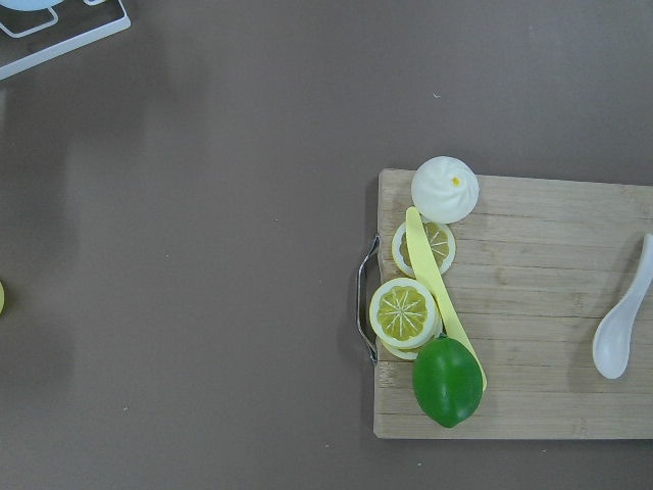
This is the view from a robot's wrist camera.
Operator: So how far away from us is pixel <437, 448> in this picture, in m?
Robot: 0.421 m
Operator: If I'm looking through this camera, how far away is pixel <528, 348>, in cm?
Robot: 43.1 cm
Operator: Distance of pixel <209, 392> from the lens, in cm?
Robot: 40.6 cm
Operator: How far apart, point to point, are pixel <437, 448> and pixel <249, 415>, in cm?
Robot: 16.8 cm
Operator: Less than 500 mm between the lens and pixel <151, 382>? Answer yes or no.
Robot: yes
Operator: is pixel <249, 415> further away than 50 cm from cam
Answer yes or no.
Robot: no
